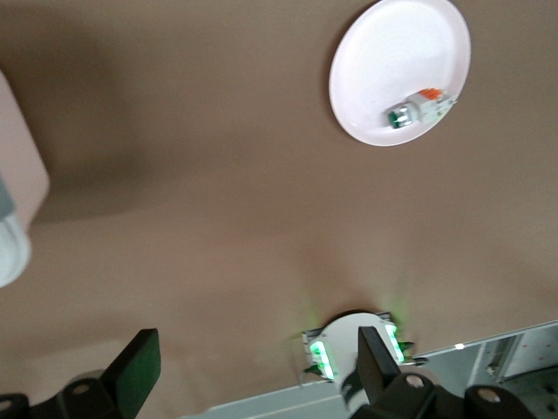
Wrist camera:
The pink plate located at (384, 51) right of the gripper? True or false?
Answer:
true
What's the forward offset of the pink plate from the fingertips along the tool axis? No need to be exact. Spell it out.
Answer:
two hundred eighty-three millimetres
In the image seen by the wrist camera, must the arm shift upward or downward to aim at the pink plate?
Answer:
up
